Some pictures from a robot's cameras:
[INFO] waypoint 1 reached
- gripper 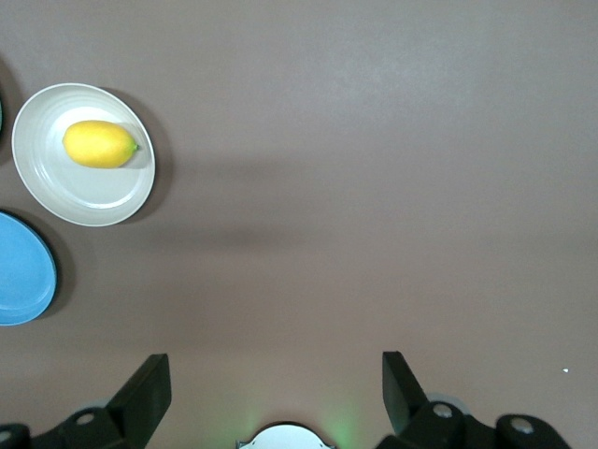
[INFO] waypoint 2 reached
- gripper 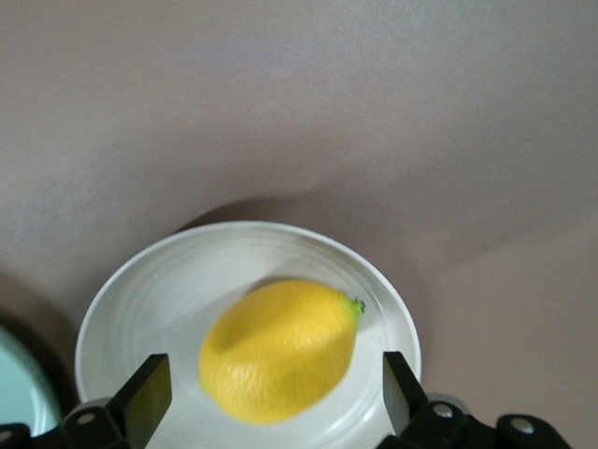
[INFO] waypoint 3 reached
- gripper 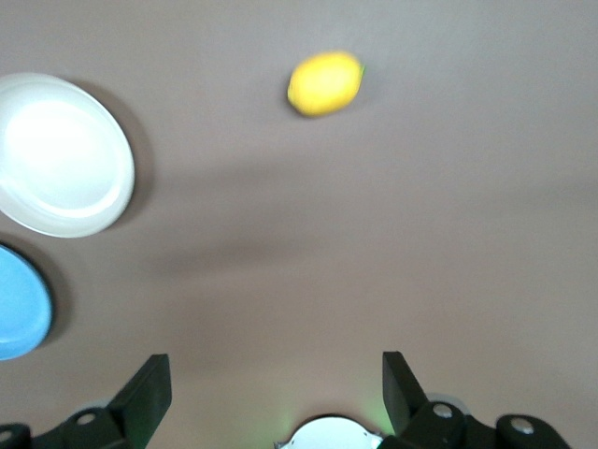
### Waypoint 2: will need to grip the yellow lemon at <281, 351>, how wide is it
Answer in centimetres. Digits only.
7.7

